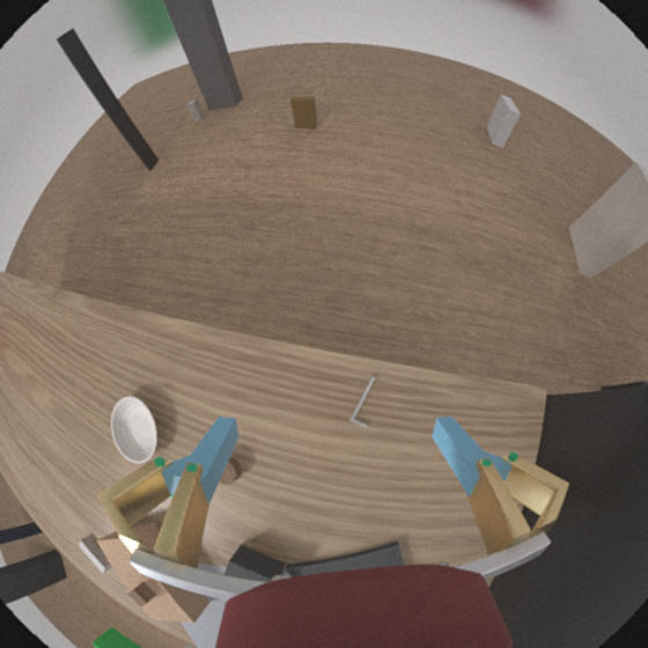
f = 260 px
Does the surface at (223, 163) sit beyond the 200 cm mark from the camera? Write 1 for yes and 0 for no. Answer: 0
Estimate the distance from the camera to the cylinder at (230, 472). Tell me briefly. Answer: The scene depth at the cylinder at (230, 472) is 26.5 cm.
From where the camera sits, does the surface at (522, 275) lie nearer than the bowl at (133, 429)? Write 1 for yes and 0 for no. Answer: 0
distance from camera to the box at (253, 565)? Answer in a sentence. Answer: Looking through the camera, the box at (253, 565) is about 22.0 cm away.
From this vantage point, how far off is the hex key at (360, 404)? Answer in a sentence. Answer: The distance from the camera to the hex key at (360, 404) comes out to 29.3 cm.
